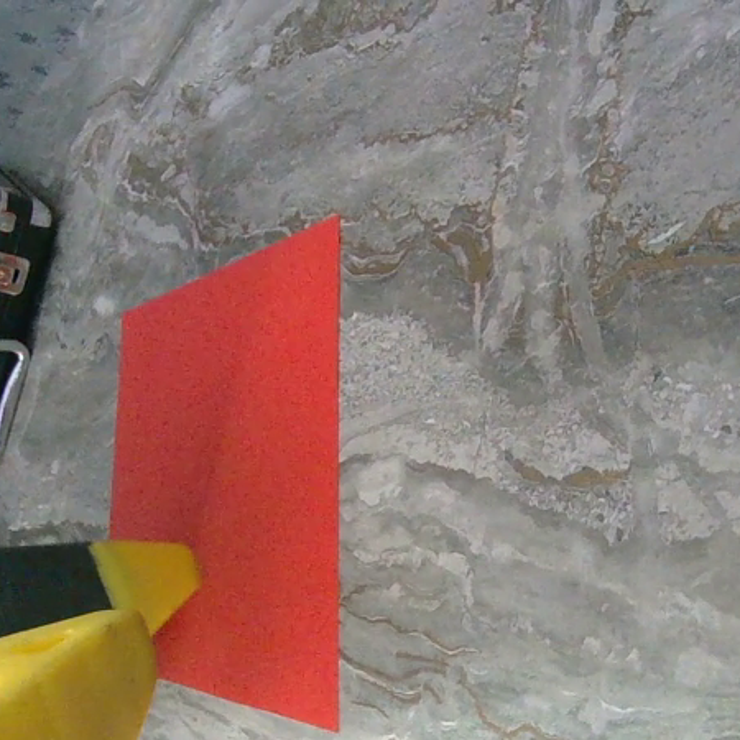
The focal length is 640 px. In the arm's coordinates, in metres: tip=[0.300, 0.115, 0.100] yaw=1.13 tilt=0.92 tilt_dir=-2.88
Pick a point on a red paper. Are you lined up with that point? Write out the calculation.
Red paper: pixel (226, 431)
Spot straight below the gripper: (690, 591)
Gap right in the image ≈ -0.206 m
Gap up in the image ≈ 0.062 m
Image right, in the arm's axes = (cos(yaw), sin(yaw)) = (cos(1.13), sin(1.13)) = (0.427, 0.904)
Image up, in the arm's axes = (-sin(yaw), cos(yaw)) = (-0.904, 0.427)
Move = gap right × image right + gap up × image up = -0.206 × (0.427, 0.904) + 0.062 × (-0.904, 0.427) = (-0.144, -0.160) m
Goal = tip + move = (0.300, 0.115) + (-0.144, -0.160) = (0.156, -0.045) m
Length of the move = √((-0.144)² + (-0.160)²) = 0.215 m
Lined up (within 0.02 m)? 0.215 ≥ 0.02, so no
